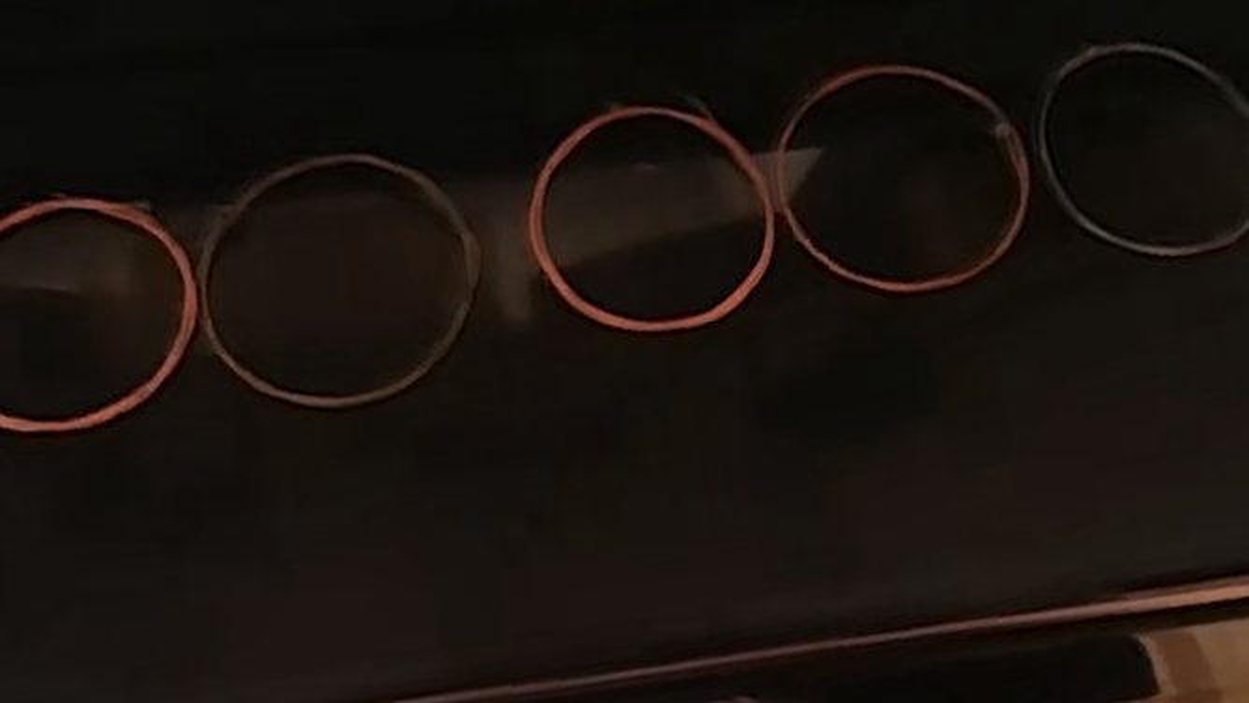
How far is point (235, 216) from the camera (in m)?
0.344
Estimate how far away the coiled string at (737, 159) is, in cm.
36.9
